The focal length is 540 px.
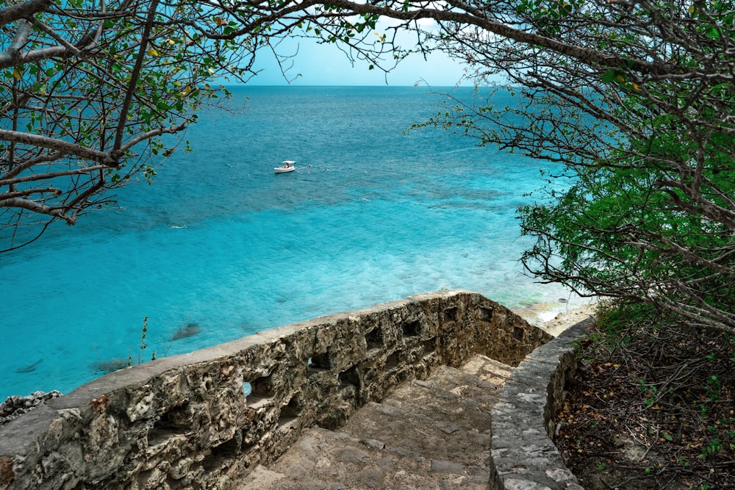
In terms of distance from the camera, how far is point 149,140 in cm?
609

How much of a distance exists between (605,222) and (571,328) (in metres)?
1.79

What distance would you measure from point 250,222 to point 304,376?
2539 cm

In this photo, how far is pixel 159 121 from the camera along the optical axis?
5.50 metres

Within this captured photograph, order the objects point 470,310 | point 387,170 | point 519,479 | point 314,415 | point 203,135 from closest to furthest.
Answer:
point 519,479
point 314,415
point 470,310
point 387,170
point 203,135

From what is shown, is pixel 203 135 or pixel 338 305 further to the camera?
pixel 203 135

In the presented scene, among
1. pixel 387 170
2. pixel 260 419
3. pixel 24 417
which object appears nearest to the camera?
pixel 24 417

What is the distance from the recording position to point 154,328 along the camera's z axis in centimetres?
1839

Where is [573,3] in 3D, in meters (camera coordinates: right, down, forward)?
(1.43, -1.68, 3.74)

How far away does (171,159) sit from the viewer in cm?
4881

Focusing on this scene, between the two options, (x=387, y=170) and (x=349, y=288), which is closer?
(x=349, y=288)

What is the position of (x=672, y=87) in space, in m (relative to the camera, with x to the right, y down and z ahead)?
(1.37, -0.71, 2.43)

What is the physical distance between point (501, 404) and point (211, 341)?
13858 mm

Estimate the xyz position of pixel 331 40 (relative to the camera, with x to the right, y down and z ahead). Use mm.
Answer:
(-289, -1655, 4355)

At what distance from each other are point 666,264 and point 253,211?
95.0ft

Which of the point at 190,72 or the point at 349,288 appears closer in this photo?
the point at 190,72

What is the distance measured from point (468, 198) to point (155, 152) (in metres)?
30.3

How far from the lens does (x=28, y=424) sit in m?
2.91

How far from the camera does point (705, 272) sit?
15.9 ft

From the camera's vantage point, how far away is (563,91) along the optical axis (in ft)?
12.6

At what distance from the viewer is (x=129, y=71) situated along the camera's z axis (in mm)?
4785

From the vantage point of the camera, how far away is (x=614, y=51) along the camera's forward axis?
338 cm

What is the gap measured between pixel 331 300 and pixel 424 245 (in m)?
7.88
